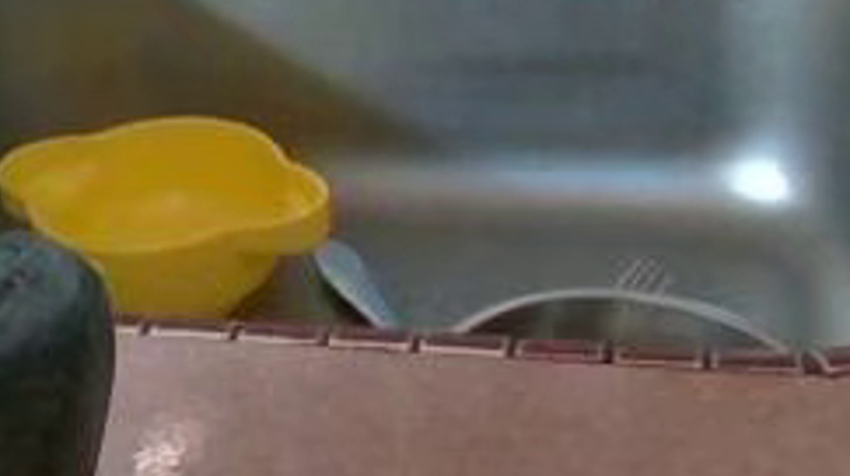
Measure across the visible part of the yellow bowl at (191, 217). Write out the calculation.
Real size ~ 12.9 cm
Endpoints: (15, 217), (327, 217)
Size in pixels = 327 - 15 = 312 px
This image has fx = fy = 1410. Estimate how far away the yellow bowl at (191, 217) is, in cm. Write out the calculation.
Depth = focal length * real size / size in pixels = 1410 * 12.9 / 312 = 58.3 cm
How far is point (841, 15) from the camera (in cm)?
54.0
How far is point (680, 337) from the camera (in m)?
0.53
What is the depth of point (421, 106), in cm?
62.7
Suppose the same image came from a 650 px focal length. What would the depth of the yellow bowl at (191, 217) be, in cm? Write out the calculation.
Depth = focal length * real size / size in pixels = 650 * 12.9 / 312 = 26.9 cm
